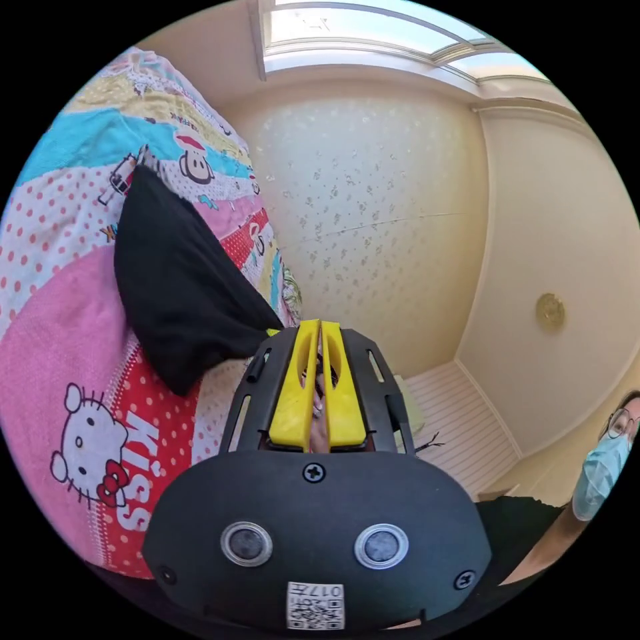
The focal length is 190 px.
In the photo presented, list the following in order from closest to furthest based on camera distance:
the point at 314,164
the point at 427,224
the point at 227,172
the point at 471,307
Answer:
the point at 227,172
the point at 314,164
the point at 427,224
the point at 471,307

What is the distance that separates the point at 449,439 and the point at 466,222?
109.71 inches

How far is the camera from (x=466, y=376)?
102.64 inches

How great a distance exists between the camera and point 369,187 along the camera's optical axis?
1178 mm

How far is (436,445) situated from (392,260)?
252.1cm

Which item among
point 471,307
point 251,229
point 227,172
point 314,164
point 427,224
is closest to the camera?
point 227,172

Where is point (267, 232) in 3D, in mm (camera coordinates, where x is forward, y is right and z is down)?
(1041, -346, -592)

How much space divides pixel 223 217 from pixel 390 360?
8.128ft

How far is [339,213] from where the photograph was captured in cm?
128.1

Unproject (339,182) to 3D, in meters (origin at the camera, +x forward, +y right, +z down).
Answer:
(1.134, 0.122, -1.076)

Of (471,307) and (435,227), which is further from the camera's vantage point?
(471,307)

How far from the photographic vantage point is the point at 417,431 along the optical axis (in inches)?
85.36

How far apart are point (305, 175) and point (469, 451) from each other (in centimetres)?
370.0

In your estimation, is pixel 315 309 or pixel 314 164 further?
pixel 315 309

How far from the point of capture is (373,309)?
6.220 ft

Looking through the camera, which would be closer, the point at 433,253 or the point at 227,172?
the point at 227,172

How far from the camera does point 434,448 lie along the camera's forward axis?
204.3 centimetres

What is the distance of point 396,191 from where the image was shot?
121.1 cm

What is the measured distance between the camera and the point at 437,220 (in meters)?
1.385

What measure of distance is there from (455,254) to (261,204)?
1921mm

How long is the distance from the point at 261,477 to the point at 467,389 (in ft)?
11.684

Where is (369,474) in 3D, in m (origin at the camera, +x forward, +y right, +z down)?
(0.047, 0.014, 0.045)

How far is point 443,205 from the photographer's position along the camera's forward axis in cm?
129.4
